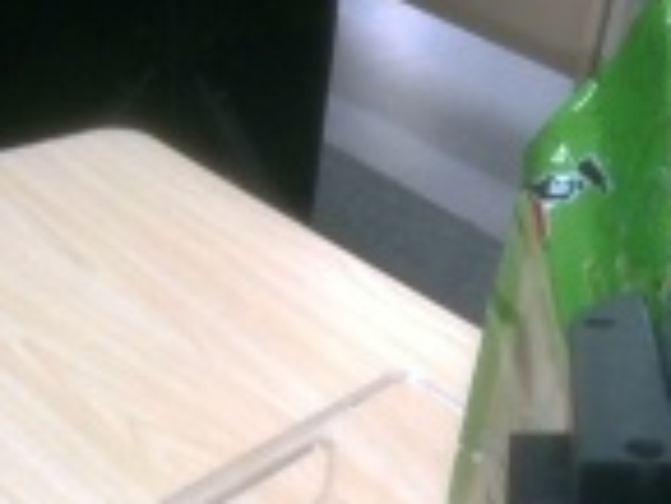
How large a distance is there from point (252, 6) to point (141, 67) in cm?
21.8

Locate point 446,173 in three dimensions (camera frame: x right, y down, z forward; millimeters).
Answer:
(232, -160, 2072)

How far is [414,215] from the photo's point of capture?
191.5 cm

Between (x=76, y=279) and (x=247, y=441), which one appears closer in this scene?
(x=247, y=441)

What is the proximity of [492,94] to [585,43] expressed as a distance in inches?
31.50

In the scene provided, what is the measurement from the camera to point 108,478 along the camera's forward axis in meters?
0.406

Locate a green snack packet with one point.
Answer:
(576, 256)

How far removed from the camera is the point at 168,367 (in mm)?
466

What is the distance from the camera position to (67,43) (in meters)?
1.490

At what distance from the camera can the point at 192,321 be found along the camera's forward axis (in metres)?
0.497

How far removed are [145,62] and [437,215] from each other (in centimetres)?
61.0

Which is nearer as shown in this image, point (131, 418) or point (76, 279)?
point (131, 418)

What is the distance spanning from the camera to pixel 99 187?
601 mm

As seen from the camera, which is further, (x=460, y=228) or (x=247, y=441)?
(x=460, y=228)

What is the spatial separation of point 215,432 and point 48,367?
0.080 meters

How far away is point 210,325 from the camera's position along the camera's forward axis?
495 mm

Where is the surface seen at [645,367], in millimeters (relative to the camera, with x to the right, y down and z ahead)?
(29, 11, 90)

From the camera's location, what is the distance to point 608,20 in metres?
1.588
